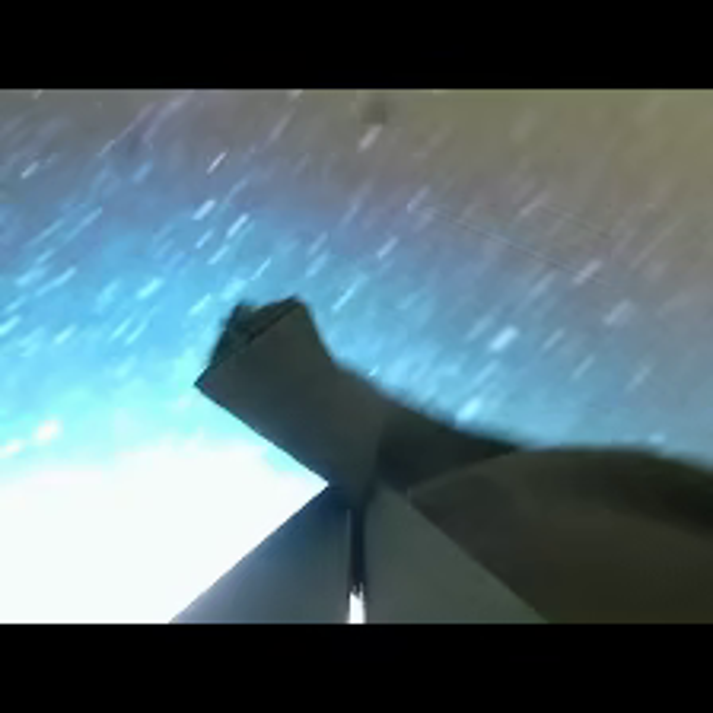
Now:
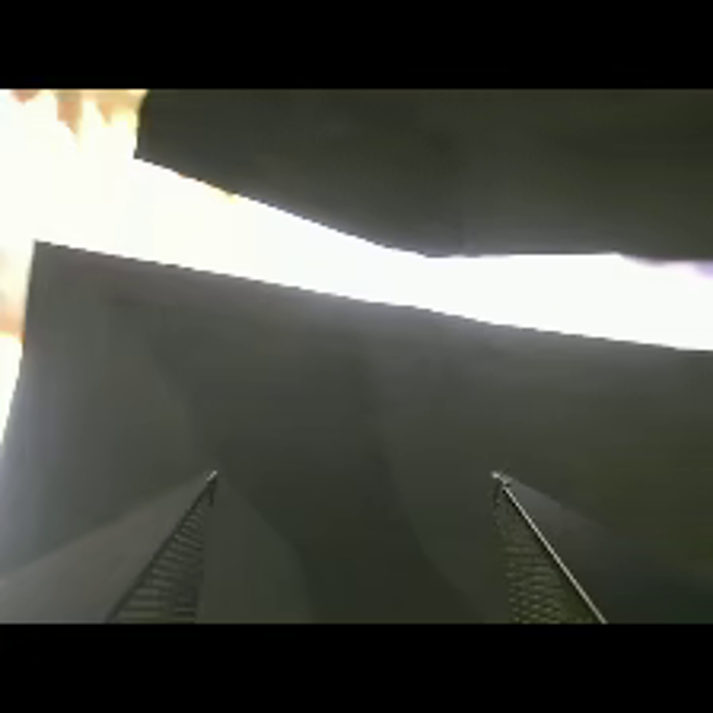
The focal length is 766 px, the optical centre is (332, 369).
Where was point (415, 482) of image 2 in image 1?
out of view
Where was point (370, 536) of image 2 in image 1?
out of view
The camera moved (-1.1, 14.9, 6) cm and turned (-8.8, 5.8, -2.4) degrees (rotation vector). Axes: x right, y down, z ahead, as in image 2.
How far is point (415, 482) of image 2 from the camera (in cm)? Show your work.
In image 1: out of view, so can't triangulate
Estimated depth: about 30.3 cm
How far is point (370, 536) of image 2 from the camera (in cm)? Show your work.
In image 1: out of view, so can't triangulate
Estimated depth: about 29.8 cm
